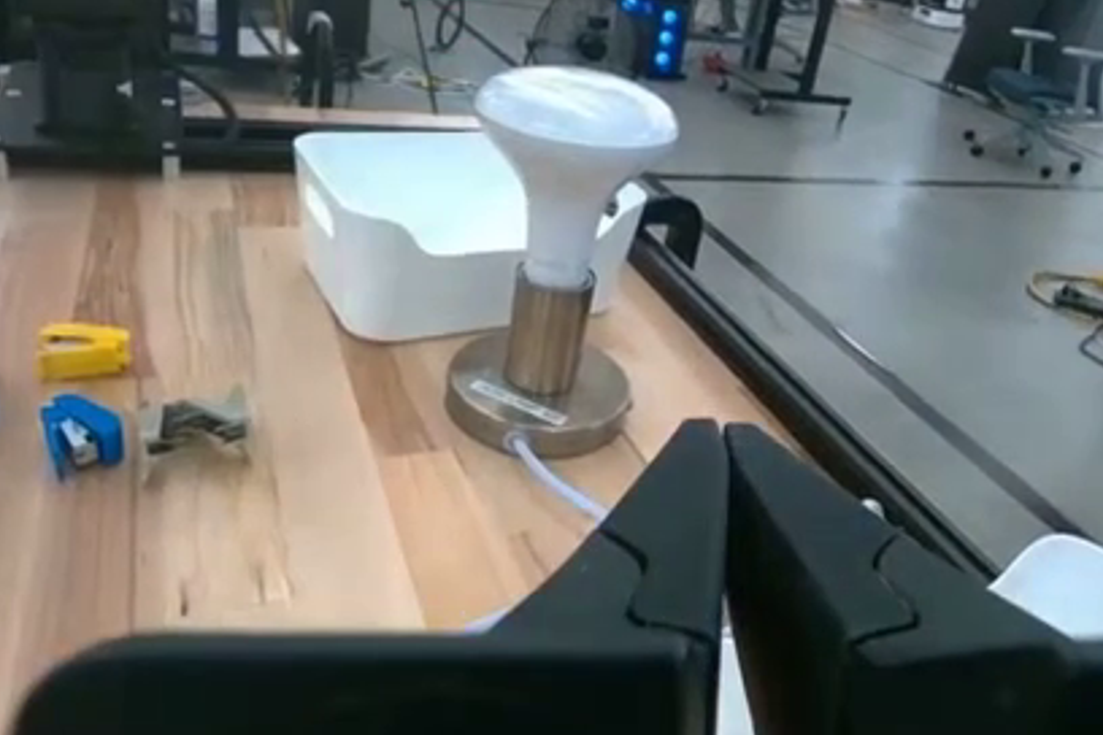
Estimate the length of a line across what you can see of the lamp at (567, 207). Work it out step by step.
Physical span ≈ 18.3 cm
Opposite edges: (543, 452), (581, 70)
Span in pixels = √((581 - 543)² + (452 - 70)²) = 384 px
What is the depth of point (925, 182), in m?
4.19
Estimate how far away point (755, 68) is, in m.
4.92
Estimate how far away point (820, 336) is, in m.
2.58
